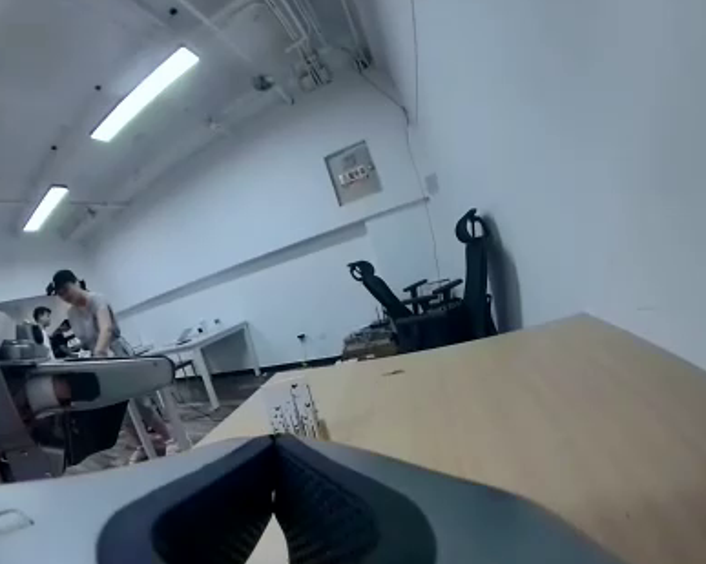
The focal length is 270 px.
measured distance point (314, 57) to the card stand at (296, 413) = 285 cm
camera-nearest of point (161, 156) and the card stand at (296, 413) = the card stand at (296, 413)
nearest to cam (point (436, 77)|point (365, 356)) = point (436, 77)
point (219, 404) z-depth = 235 cm
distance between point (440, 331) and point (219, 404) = 222 cm
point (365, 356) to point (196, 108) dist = 304 cm
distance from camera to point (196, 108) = 230 cm
